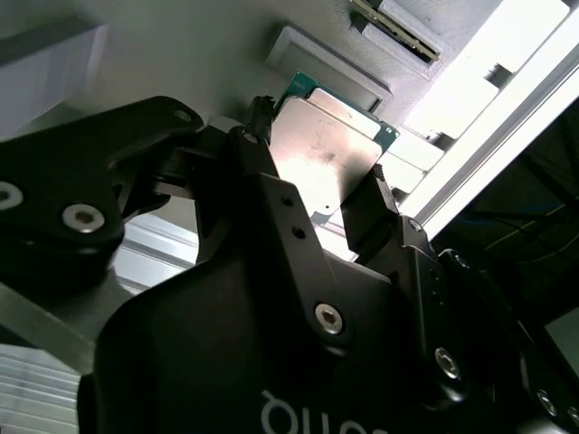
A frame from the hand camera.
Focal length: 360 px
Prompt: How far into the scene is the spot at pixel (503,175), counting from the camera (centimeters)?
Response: The spot at pixel (503,175) sits about 109.9 centimeters away.

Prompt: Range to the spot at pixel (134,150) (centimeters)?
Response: 8.7 centimeters from the camera.

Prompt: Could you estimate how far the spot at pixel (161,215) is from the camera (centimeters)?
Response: Roughly 22.0 centimeters.

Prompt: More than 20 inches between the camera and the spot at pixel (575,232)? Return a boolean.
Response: true

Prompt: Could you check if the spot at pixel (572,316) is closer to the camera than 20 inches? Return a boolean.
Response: false

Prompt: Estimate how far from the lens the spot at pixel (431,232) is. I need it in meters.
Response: Estimated at 0.232 meters.

